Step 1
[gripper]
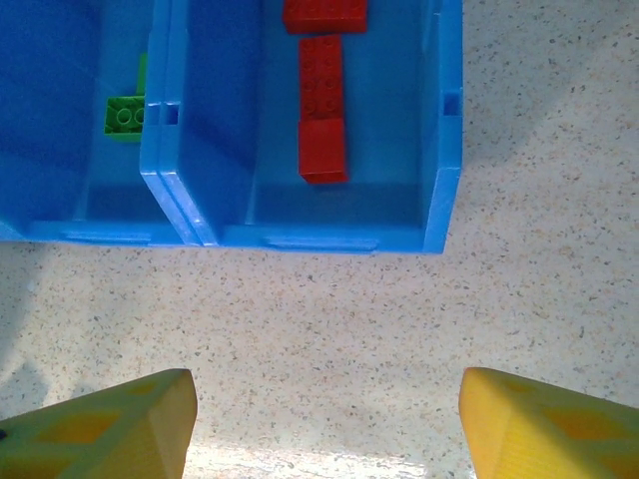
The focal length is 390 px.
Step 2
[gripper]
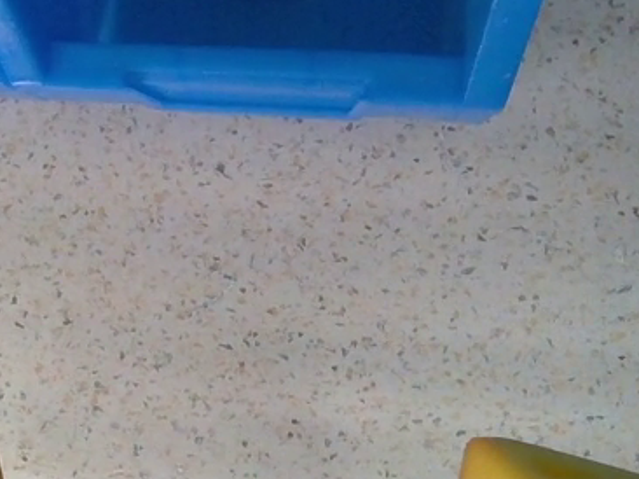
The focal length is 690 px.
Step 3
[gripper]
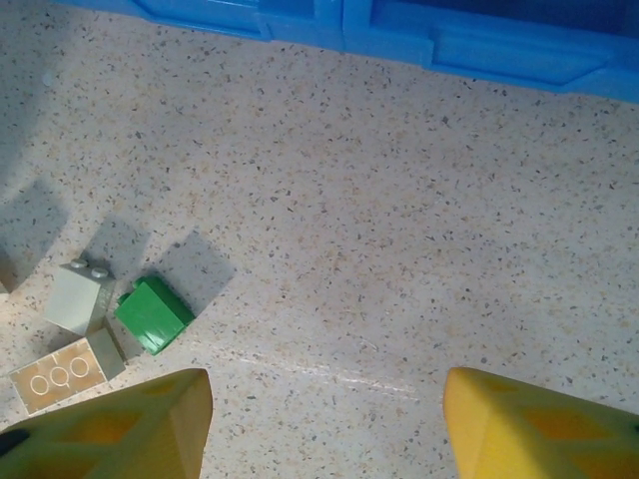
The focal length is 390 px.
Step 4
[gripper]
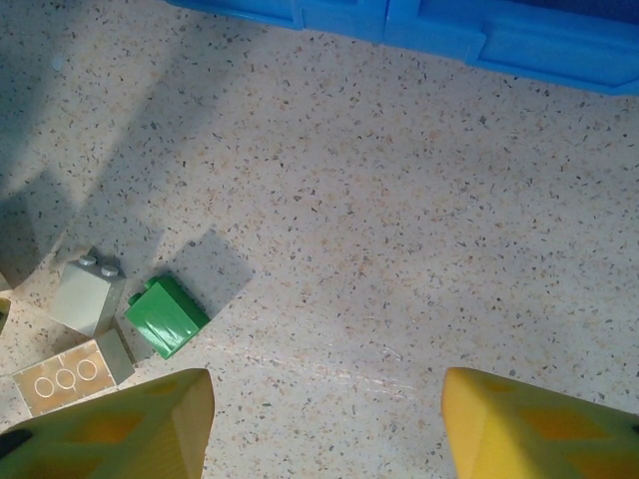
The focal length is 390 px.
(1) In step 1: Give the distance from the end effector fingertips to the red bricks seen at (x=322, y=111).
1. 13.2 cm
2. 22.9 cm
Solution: 2.
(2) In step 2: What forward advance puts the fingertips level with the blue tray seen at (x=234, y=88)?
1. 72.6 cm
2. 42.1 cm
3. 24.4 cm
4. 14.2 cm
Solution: 4.
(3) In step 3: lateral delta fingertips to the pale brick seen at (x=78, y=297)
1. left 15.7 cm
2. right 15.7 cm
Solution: 1.
